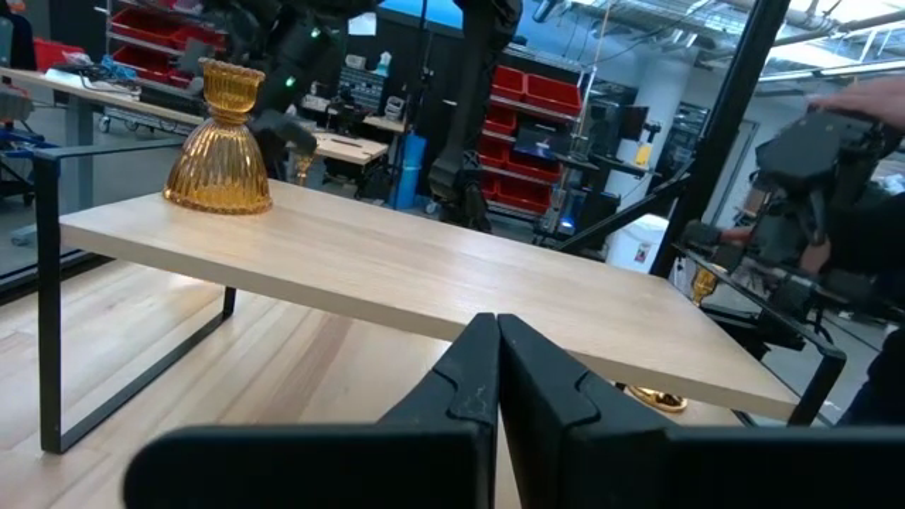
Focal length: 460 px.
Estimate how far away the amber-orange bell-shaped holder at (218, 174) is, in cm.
29.3
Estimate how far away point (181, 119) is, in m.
2.00
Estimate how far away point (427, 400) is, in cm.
6.5
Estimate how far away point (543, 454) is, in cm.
6.8
